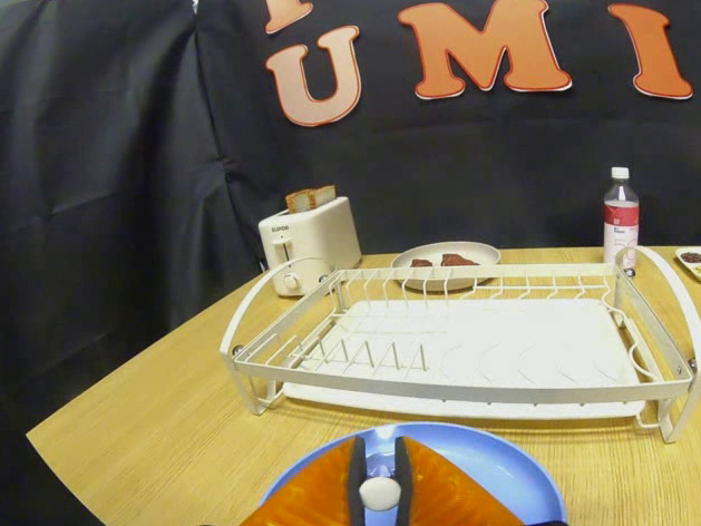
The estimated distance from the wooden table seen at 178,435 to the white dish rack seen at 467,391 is 0.286 metres.
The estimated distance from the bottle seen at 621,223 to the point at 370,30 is 0.715 metres.
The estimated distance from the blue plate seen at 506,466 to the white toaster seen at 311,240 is 0.464 metres.
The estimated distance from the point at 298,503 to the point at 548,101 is 0.806 metres.
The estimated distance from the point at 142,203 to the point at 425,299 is 0.757 metres.
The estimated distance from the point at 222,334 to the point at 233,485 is 0.335 metres.
